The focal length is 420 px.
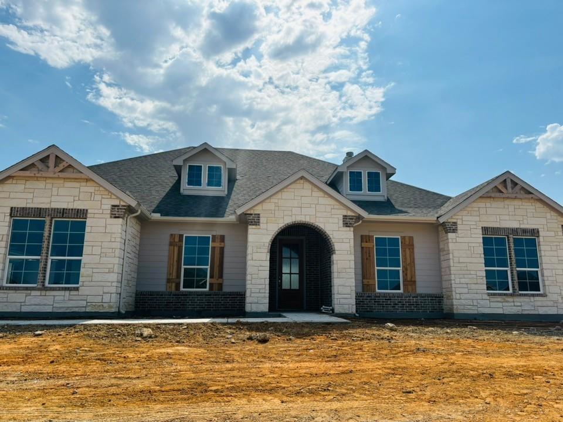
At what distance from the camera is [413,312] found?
14102 mm

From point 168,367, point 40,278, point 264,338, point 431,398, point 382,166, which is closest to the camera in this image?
point 431,398

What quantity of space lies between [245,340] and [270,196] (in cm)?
556

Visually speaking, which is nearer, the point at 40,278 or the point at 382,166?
the point at 40,278

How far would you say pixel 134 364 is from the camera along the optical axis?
658 cm

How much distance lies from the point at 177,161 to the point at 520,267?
41.2 ft

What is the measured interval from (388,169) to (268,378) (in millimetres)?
11941

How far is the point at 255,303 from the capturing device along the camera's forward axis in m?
12.5

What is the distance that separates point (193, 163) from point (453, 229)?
31.2ft

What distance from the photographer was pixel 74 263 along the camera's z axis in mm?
12047

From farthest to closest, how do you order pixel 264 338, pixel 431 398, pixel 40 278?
pixel 40 278 > pixel 264 338 > pixel 431 398

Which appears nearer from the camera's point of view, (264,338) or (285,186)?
(264,338)

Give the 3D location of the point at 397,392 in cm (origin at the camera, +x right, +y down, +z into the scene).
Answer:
(147, 230, 532)

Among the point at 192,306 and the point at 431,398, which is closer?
the point at 431,398

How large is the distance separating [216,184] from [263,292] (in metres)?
5.00

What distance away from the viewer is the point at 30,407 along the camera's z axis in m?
4.62

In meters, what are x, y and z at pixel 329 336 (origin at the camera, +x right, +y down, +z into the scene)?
(1.05, 2.75, 9.21)

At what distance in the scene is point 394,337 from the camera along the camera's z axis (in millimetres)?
9164

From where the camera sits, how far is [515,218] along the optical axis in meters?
14.5

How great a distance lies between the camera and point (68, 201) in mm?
12211

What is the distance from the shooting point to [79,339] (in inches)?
331

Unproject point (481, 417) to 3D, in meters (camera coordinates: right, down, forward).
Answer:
(2.14, 2.20, 4.47)

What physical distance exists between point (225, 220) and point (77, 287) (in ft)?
15.5
